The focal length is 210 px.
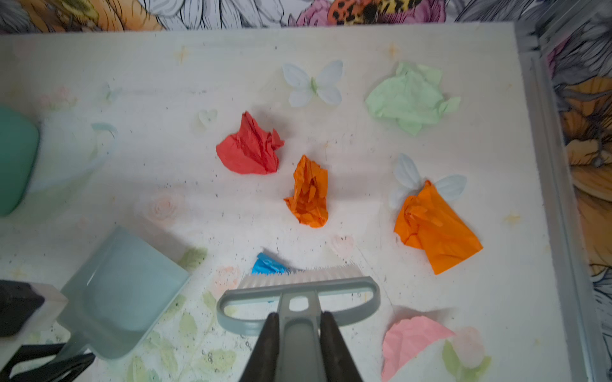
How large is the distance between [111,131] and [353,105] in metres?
0.416

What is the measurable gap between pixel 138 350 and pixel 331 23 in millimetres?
593

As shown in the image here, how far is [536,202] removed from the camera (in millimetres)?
304

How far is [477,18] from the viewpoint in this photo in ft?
1.254

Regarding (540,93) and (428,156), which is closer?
(428,156)

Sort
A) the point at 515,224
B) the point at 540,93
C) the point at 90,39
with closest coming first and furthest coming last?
the point at 515,224 < the point at 540,93 < the point at 90,39

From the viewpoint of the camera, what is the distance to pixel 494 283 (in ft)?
0.945

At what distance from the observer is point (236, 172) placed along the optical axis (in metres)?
0.342

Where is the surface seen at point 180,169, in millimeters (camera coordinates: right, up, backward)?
(-195, 50, -350)

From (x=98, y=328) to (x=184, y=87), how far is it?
36.1 centimetres

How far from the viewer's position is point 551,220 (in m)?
0.301

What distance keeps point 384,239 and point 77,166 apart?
1.682 feet

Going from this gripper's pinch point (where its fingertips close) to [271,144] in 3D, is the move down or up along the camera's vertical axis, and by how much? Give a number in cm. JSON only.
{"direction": "up", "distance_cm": 12.4}

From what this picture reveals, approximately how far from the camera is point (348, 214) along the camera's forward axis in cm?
31.8

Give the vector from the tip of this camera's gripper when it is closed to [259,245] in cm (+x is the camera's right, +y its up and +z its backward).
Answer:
(-5.9, -1.0, -22.4)

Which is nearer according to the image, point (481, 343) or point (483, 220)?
point (481, 343)

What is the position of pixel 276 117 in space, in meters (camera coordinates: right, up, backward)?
(-0.039, 0.131, -0.356)

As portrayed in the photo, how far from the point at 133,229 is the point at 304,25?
0.449 meters

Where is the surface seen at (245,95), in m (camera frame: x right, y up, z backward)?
(-0.093, 0.171, -0.368)

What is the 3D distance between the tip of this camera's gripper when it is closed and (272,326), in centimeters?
1.9

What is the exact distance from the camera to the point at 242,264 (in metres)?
0.315

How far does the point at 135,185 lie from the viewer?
349mm

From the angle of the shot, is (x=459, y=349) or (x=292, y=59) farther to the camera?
(x=292, y=59)

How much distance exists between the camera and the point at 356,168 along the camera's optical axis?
0.330m

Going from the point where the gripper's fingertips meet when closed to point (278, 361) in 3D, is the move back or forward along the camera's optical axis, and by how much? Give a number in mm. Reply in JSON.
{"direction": "back", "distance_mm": 26}

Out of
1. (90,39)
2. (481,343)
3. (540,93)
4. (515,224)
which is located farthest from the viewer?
(90,39)

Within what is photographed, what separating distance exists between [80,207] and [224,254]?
10.09 inches
